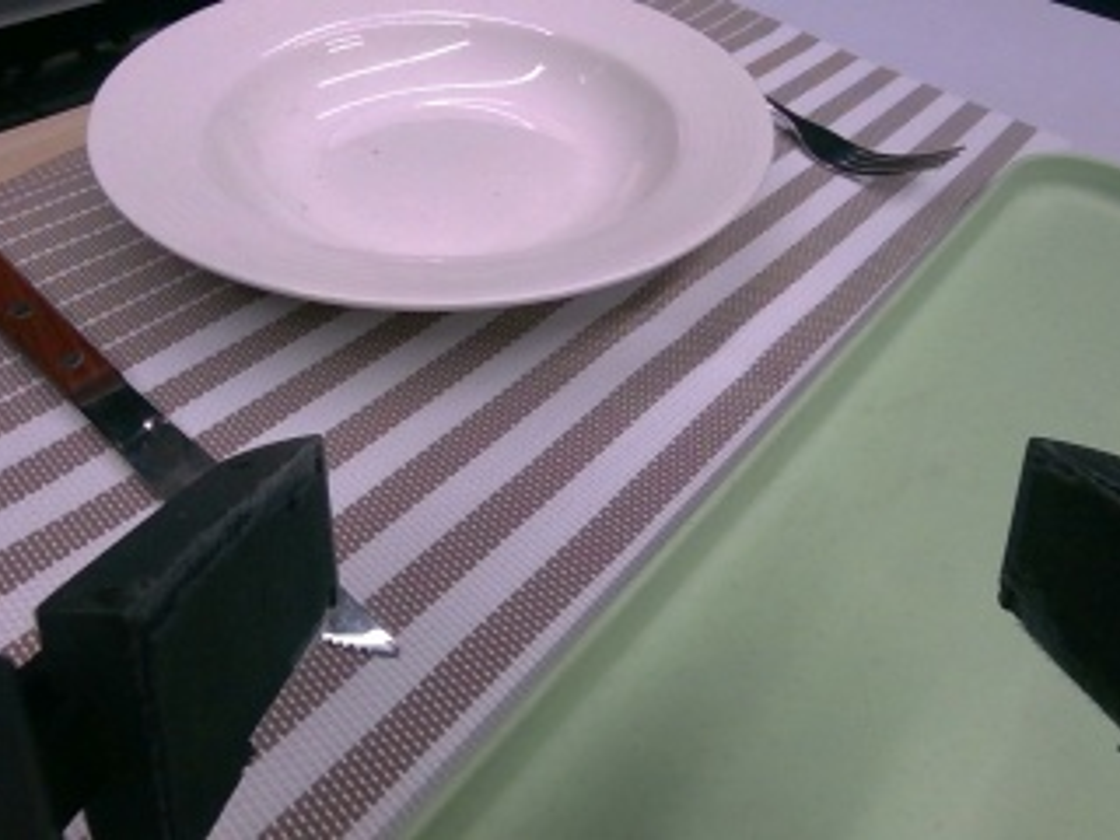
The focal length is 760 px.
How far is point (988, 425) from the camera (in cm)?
21.3
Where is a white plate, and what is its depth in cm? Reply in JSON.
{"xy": [376, 152], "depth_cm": 26.8}
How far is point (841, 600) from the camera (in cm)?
17.4
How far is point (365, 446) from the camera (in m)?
0.195
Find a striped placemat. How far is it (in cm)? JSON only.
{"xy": [533, 428], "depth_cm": 20.3}
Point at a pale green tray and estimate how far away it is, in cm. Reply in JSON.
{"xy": [806, 691], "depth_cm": 16.0}
